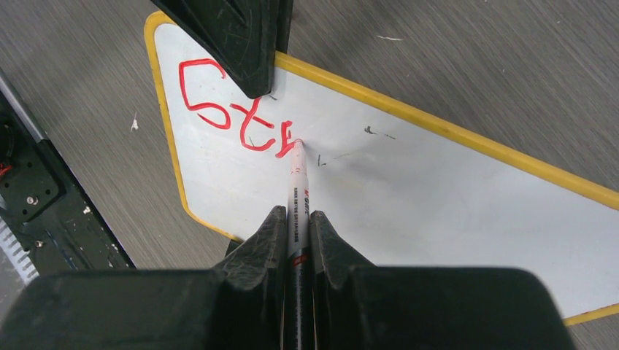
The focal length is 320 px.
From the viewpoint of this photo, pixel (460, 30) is 31 centimetres away.
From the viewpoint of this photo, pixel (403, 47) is 31 centimetres away.
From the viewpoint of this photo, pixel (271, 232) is 11 centimetres away.
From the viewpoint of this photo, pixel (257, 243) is 10 centimetres away.
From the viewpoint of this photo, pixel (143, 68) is 35 centimetres away.
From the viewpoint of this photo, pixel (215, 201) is 27 centimetres away.
